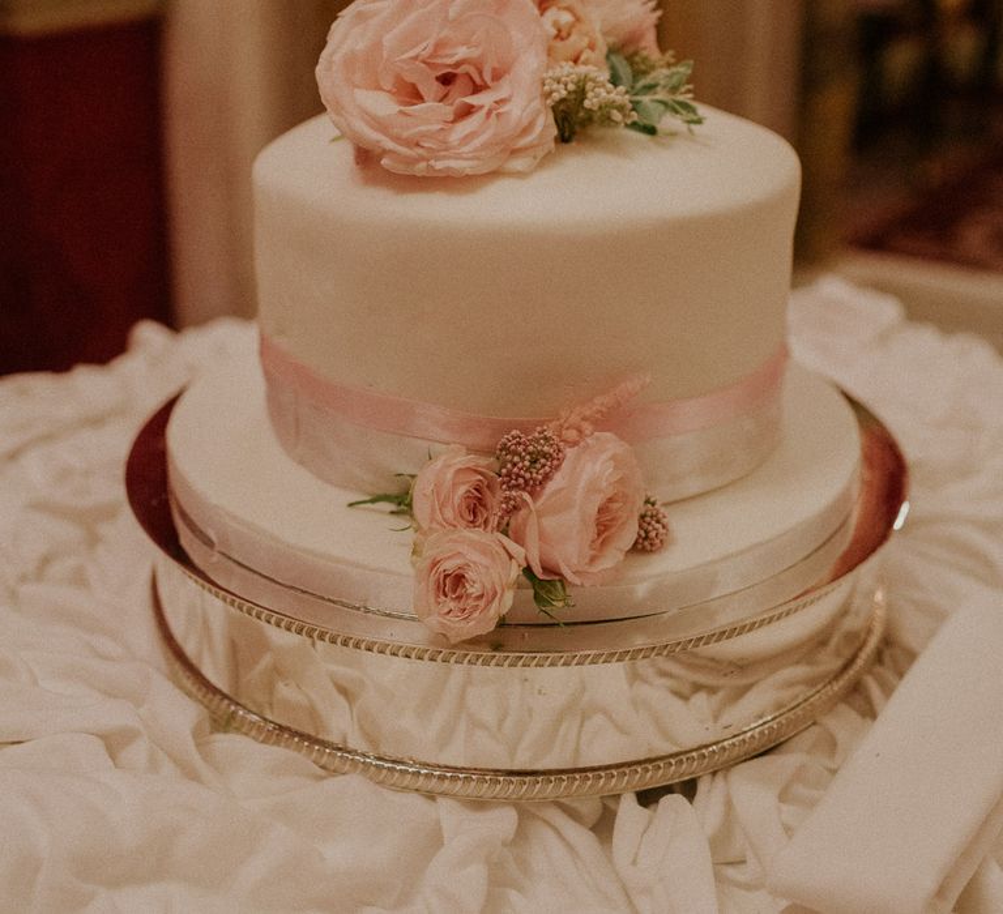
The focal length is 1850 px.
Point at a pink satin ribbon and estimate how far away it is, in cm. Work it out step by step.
Pixel: (495, 426)
Opposite edges: (268, 379), (769, 398)
Size in pixels = sqrt((769 - 268)^2 + (398 - 379)^2) = 501 px
True size ≈ 22.4 cm
Depth = focal length * true size / size in pixels = 1850 * 22.4 / 501 = 82.7 cm
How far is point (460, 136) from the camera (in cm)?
77.5
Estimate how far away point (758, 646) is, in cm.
83.4
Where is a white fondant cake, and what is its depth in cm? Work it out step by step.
Pixel: (376, 541)
Opposite edges: (178, 499), (846, 525)
Size in pixels = sqrt((846 - 178)^2 + (525 - 499)^2) = 669 px
True size ≈ 30.7 cm
Depth = focal length * true size / size in pixels = 1850 * 30.7 / 669 = 84.9 cm
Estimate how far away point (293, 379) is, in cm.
86.2
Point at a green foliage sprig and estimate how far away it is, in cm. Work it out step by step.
Pixel: (654, 89)
Opposite edges: (607, 54), (701, 123)
Size in pixels = sqrt((701 - 607)^2 + (123 - 54)^2) = 117 px
True size ≈ 5.4 cm
Depth = focal length * true size / size in pixels = 1850 * 5.4 / 117 = 85.4 cm
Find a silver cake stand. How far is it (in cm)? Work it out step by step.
Pixel: (580, 656)
Opposite edges: (167, 656), (873, 656)
Size in pixels = 873 - 167 = 706 px
True size ≈ 32.0 cm
Depth = focal length * true size / size in pixels = 1850 * 32.0 / 706 = 83.9 cm
